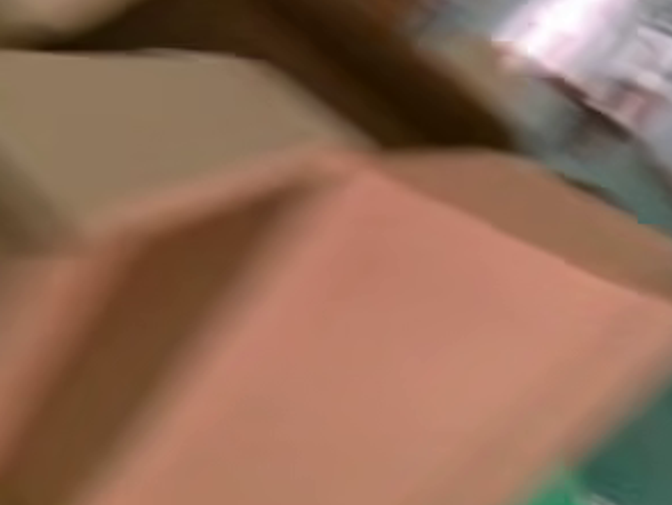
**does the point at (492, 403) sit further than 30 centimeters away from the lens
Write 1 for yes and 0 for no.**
1

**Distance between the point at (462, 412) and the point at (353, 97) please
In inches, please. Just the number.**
5.9

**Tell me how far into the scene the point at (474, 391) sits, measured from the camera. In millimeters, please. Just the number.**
408

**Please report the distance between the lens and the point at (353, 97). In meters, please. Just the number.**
0.397

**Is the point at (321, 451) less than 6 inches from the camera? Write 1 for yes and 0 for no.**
0

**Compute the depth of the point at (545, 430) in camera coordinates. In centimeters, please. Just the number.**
45.0

